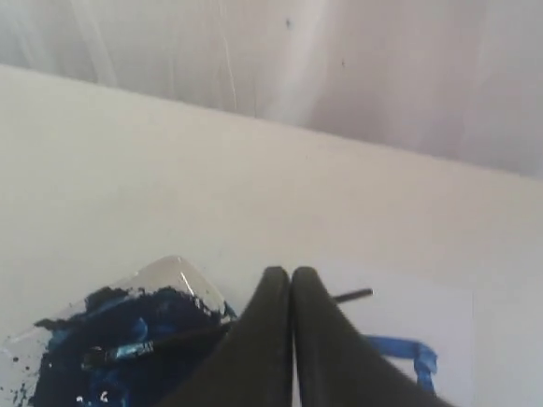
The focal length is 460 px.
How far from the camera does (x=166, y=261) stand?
0.572 m

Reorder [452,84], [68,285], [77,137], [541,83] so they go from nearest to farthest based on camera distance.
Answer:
[68,285] → [541,83] → [452,84] → [77,137]

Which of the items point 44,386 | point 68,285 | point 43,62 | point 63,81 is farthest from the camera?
point 43,62

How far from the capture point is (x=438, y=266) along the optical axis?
0.583m

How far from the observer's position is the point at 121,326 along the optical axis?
53.2 centimetres

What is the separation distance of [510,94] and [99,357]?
0.683 m

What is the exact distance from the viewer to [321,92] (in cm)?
85.3

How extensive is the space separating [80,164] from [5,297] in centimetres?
26.2

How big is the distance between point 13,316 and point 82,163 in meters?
0.294

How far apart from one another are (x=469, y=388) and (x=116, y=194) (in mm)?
536

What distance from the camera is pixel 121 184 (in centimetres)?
73.1

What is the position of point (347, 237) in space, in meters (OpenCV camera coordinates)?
(0.103, 0.046, 0.625)

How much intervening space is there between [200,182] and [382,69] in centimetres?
36.2

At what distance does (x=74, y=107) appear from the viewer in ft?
2.987

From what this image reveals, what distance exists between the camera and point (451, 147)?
816 millimetres

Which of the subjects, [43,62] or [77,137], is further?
[43,62]

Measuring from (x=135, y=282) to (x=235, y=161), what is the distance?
277 millimetres

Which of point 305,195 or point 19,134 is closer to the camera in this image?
point 305,195

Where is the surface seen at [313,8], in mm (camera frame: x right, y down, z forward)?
(71, -329, 763)

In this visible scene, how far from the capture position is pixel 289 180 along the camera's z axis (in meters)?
0.717

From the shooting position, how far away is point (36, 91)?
0.966 metres

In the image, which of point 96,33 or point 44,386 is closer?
point 44,386

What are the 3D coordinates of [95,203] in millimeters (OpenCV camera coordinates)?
(-262, 0, 698)
